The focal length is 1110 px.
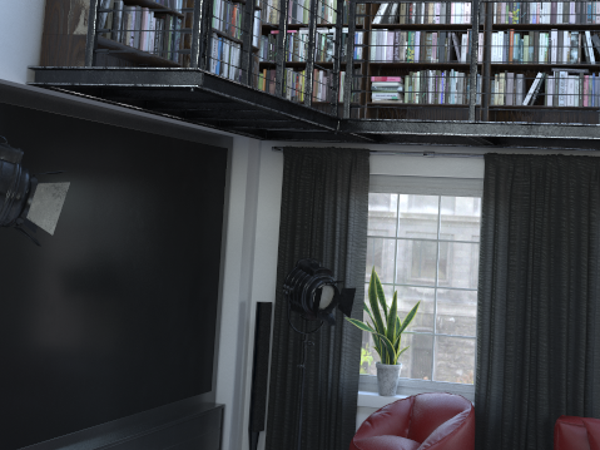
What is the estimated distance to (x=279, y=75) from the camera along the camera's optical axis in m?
6.39

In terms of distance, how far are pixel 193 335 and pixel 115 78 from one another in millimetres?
2890

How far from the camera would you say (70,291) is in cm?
640

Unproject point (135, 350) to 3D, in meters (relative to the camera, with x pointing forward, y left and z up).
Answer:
(7.18, 1.02, -0.77)

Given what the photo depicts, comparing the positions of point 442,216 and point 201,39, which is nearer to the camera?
point 201,39

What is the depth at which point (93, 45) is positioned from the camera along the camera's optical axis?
552 cm

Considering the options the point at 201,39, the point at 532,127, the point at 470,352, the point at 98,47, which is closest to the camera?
the point at 201,39

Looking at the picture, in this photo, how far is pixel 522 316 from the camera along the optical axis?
7.83m

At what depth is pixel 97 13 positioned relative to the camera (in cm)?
553

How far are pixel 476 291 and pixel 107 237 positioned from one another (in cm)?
285

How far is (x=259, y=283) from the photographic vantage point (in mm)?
8593

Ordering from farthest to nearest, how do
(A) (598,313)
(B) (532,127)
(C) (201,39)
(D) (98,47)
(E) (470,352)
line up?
1. (E) (470,352)
2. (A) (598,313)
3. (B) (532,127)
4. (D) (98,47)
5. (C) (201,39)

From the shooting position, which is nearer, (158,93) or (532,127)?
(158,93)

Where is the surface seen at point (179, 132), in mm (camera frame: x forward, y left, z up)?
(7529, 810, 627)

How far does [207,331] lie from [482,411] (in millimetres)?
2031

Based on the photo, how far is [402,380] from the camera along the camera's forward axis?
27.3 feet

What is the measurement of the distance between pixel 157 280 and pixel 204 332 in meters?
0.89

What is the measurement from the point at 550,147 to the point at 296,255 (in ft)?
6.69

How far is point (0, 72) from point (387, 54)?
11.0ft

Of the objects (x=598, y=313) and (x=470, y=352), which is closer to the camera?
(x=598, y=313)

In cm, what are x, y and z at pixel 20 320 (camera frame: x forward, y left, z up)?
(597, 145, -48)

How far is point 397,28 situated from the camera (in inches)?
318

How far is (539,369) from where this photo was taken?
25.4 feet
